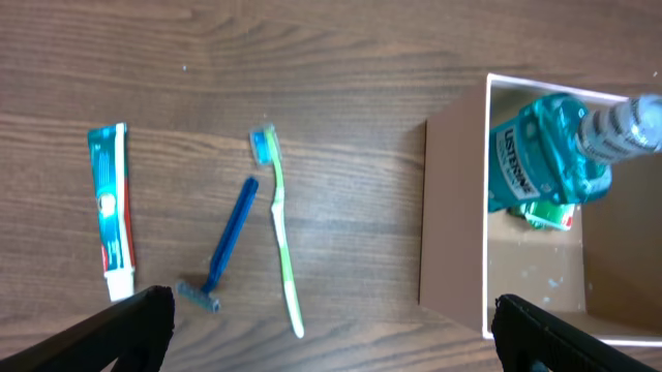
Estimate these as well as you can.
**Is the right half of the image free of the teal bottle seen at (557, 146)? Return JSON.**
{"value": "no"}

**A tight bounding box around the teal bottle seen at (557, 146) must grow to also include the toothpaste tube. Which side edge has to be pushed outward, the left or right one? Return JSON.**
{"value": "left"}

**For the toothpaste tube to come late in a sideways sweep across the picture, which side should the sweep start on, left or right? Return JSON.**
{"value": "right"}

